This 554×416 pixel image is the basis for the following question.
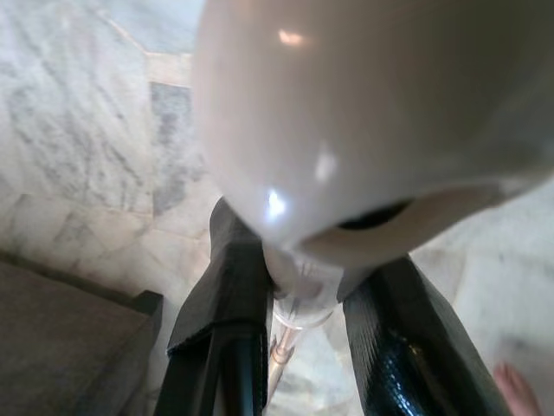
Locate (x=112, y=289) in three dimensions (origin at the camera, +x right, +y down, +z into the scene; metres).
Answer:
(-0.448, 0.221, 0.943)

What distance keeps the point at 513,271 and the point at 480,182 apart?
2.271 ft

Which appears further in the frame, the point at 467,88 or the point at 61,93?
the point at 61,93

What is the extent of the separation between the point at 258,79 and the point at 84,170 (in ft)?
2.812

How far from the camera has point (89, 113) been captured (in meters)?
0.727

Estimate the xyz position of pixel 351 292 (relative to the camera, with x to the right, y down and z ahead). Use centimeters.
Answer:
(1.6, 1.9, 7.7)

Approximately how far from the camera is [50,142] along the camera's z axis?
0.784 m

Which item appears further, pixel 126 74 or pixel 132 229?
pixel 132 229

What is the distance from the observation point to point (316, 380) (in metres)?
0.843

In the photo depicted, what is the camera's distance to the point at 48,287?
0.858 meters

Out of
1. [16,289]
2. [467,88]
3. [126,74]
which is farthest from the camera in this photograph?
[16,289]

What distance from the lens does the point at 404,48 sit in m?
0.052

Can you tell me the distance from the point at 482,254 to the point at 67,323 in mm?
878

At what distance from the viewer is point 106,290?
3.118 feet

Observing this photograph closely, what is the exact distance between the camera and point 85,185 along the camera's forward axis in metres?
0.810

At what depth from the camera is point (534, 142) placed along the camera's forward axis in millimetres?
62

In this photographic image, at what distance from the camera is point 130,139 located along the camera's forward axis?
73.0 cm

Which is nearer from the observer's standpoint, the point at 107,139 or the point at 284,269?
the point at 284,269

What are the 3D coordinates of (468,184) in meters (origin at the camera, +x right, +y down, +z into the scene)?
(0.033, -0.004, 0.061)

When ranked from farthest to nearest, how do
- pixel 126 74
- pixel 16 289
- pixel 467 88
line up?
1. pixel 16 289
2. pixel 126 74
3. pixel 467 88

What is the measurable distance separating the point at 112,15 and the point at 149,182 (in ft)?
1.053

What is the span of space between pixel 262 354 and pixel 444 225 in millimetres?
42

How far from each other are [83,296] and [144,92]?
0.525 metres
